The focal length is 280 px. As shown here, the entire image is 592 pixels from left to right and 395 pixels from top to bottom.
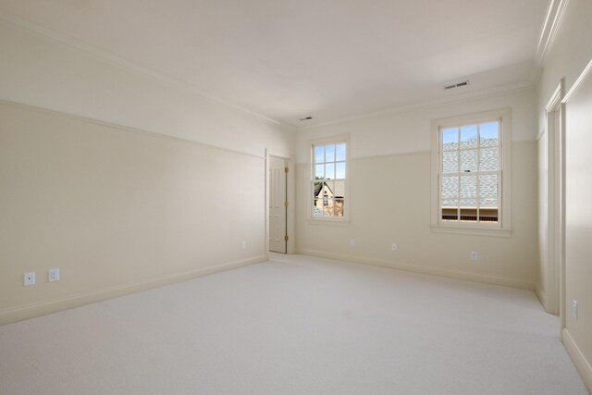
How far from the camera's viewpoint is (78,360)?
2.04 m

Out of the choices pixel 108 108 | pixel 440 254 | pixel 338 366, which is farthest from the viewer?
pixel 440 254

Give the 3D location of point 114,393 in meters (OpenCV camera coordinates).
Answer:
(-1.08, 1.17, 1.68)

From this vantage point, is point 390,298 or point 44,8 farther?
point 390,298

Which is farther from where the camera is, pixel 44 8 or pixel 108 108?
pixel 108 108

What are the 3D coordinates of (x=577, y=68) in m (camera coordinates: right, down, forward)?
(1.99, -0.91, 2.00)

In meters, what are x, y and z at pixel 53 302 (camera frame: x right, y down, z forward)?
(-2.48, 1.07, 2.89)

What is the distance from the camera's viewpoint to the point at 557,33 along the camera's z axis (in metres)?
2.61

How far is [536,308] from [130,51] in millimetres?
5372

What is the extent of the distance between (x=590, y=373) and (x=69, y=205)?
451cm

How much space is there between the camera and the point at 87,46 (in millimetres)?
3070

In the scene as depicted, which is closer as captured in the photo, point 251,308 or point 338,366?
point 338,366

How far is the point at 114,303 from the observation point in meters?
3.17

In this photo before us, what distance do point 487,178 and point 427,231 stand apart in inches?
46.2

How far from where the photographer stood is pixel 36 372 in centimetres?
189

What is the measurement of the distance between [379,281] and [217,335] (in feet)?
8.44

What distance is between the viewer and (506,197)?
4.02m

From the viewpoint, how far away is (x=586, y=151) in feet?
5.98

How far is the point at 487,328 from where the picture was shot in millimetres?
2617

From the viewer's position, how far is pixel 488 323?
2.74 m

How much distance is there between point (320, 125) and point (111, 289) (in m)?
4.57

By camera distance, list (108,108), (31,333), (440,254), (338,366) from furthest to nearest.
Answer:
(440,254) > (108,108) > (31,333) > (338,366)

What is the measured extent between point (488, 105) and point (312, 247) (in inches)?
157
